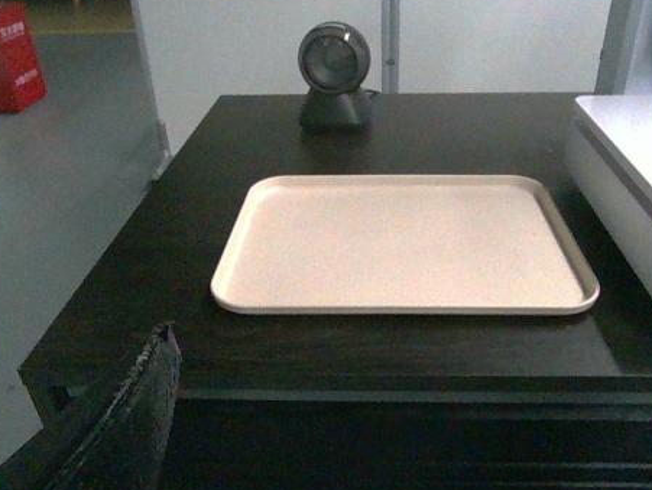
Given the flat beige rectangular plastic tray seen at x=405, y=245 and the dark brown-black desk seen at x=363, y=362, the farther one from the lens is the flat beige rectangular plastic tray.
By my estimate, the small black round-headed barcode scanner seen at x=336, y=75 is seven hundred thirty-seven millimetres from the camera.
From the viewpoint of this photo, the spot at pixel x=597, y=229 is five hundred twenty-three millimetres away.
The distance from the dark brown-black desk seen at x=363, y=362 to the small black round-headed barcode scanner seen at x=336, y=75 is four hundred forty-seven millimetres.
The spot at pixel x=184, y=153 lies at roughly seven hundred twenty-seven millimetres from the camera.
The distance from the camera to the spot at pixel x=23, y=458 comes out to seventy-five millimetres.
For the spot at pixel x=298, y=239 versus the spot at pixel x=326, y=432, the deeper object is the spot at pixel x=298, y=239.
Going straight from the spot at pixel x=391, y=445 to the flat beige rectangular plastic tray seen at x=405, y=245 covers one hundred seventy-eight millimetres.
